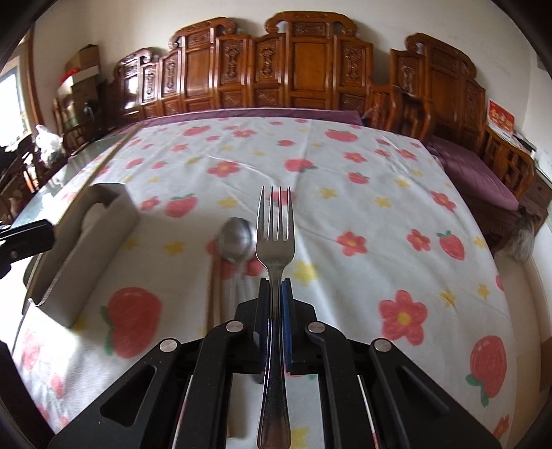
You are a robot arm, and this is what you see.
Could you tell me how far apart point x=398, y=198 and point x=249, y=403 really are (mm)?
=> 316 millimetres
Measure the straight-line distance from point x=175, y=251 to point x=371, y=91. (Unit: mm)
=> 1167 millimetres
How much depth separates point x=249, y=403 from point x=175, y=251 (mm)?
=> 103 millimetres
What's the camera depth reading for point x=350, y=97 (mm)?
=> 935 millimetres
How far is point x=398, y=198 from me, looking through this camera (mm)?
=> 279 millimetres
